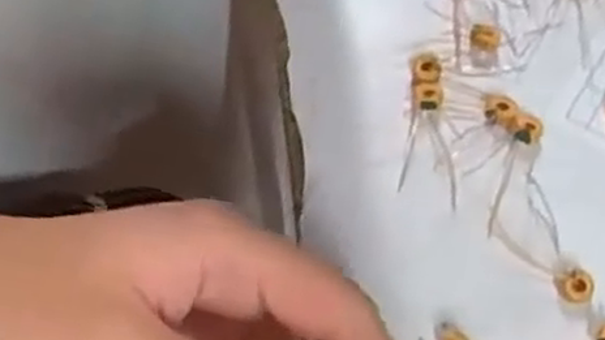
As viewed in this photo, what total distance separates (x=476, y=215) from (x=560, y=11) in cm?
9.5

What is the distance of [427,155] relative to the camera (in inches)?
13.96

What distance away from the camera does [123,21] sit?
0.46m

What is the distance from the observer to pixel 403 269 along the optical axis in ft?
1.11

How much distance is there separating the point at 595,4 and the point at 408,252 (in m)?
0.13

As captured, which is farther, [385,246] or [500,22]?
[500,22]

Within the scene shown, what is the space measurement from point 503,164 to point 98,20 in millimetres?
208

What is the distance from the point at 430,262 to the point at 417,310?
0.062ft

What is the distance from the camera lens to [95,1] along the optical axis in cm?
44.5

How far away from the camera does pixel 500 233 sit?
34.5 centimetres

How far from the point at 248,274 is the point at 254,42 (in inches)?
10.91

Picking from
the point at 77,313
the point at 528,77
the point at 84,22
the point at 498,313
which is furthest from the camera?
the point at 84,22

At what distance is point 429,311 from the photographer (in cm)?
33.2

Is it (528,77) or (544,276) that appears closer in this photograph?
(544,276)

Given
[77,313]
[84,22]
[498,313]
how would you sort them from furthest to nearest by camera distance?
1. [84,22]
2. [498,313]
3. [77,313]

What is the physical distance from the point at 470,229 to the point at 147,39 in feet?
0.67

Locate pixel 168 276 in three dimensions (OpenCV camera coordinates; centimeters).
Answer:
(-3.6, 2.9, 25.3)

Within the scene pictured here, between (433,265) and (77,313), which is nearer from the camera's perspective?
(77,313)

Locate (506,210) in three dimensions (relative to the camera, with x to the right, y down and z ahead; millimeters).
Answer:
(74, 15, 349)

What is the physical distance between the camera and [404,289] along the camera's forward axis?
1.096 ft

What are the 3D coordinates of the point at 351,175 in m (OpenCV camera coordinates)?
(0.018, 0.002, 0.350)

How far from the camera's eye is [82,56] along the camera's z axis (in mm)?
461

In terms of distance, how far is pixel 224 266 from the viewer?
26.1 centimetres
